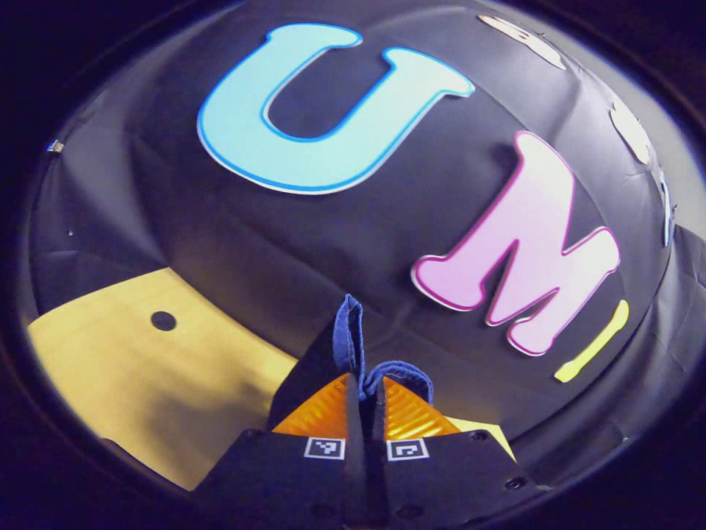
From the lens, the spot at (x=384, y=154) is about 0.243 m away.
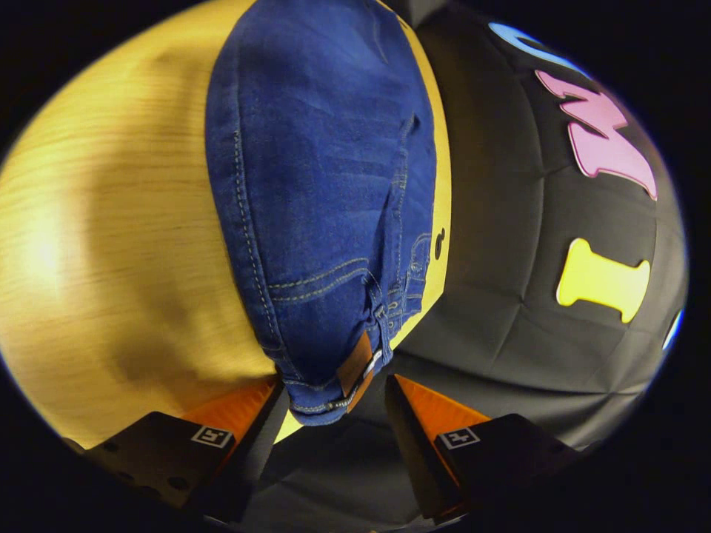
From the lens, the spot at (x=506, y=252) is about 0.485 m away.
